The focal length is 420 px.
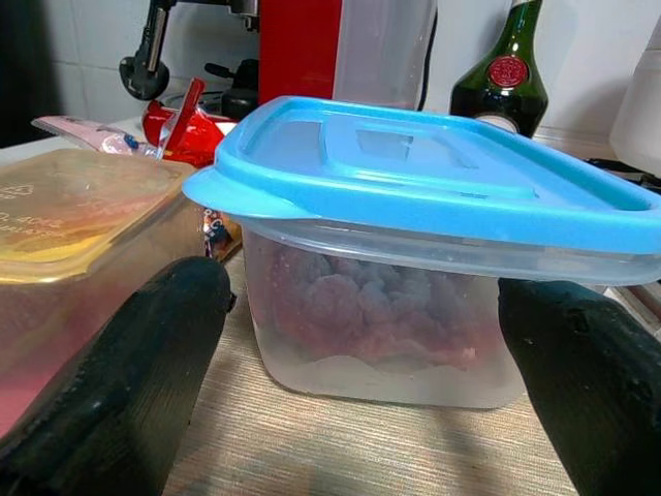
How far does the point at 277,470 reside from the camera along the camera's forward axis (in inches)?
4.81

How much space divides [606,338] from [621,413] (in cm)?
1.1

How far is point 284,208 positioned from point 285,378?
8.1 cm

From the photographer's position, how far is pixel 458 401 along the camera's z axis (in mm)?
144

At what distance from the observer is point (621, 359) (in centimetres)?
6.2

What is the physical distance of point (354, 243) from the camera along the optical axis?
0.09 m

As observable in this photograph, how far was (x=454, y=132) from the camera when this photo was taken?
0.22 m

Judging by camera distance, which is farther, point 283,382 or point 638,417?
point 283,382

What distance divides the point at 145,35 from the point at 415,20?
0.28 meters

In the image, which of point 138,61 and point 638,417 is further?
point 138,61

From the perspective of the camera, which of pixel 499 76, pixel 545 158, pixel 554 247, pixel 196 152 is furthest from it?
pixel 499 76

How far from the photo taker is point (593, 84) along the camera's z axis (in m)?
0.48

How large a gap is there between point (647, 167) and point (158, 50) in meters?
0.48

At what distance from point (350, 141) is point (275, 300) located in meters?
0.07

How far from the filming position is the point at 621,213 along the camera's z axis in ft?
0.28

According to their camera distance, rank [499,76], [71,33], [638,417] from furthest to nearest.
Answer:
[71,33], [499,76], [638,417]

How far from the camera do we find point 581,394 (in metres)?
0.07

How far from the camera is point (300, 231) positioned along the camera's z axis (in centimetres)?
9.0

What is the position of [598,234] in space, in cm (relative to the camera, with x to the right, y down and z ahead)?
(5.4, -0.2, 8.3)

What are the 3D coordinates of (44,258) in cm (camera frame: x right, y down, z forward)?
(-6.3, 0.3, 9.2)

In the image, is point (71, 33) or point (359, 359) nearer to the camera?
point (359, 359)

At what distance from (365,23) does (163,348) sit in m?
0.33

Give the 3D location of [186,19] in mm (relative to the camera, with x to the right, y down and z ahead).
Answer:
(-185, -290, 539)
